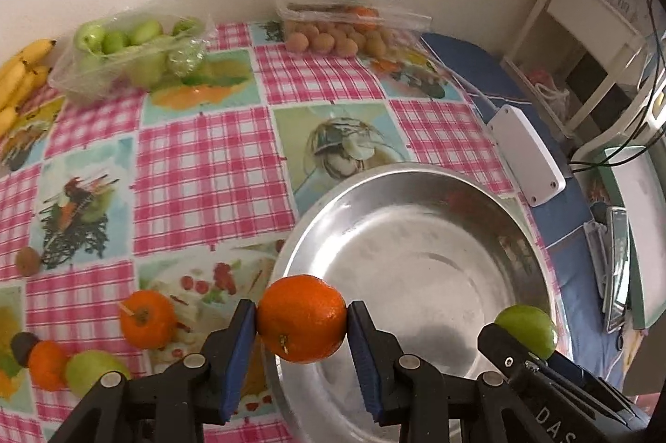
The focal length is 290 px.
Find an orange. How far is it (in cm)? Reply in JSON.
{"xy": [302, 314], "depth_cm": 10.4}
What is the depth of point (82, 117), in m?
0.227
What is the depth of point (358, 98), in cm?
25.8
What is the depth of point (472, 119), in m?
0.274
